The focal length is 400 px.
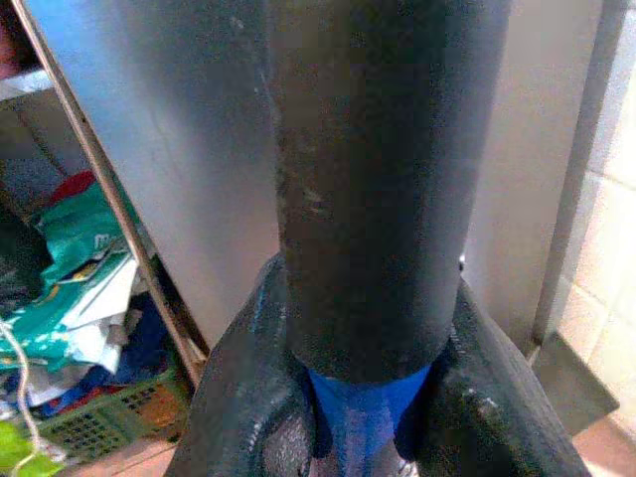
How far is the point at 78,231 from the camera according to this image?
0.711m

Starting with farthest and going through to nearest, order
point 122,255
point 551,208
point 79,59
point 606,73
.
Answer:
point 122,255 > point 551,208 > point 606,73 > point 79,59

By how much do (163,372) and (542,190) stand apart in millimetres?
750

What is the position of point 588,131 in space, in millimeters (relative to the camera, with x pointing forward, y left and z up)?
(531, -360, 137)

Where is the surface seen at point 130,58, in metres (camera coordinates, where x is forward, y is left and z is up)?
(0.313, 0.144, 0.137)

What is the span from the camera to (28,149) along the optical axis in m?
0.886

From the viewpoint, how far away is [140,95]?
331 mm

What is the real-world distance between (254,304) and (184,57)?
31.4cm

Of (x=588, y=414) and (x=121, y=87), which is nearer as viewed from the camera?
(x=121, y=87)

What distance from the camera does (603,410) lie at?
0.790m

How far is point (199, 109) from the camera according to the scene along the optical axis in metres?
0.350

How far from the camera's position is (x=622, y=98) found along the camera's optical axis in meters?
0.573

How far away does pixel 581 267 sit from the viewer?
0.742m

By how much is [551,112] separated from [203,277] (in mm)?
463

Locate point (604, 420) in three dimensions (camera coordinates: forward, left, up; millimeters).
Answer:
(816, -583, -374)

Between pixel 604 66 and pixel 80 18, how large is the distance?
21.93 inches

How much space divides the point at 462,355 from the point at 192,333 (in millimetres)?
846

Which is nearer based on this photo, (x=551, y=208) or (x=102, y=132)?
(x=102, y=132)

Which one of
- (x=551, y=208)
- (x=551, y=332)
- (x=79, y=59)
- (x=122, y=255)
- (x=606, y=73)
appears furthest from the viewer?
(x=551, y=332)

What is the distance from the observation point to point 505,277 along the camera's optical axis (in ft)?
2.130

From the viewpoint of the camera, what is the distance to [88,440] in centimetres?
83.9

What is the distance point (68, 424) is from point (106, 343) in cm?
27.6

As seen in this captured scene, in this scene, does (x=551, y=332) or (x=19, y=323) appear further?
(x=551, y=332)
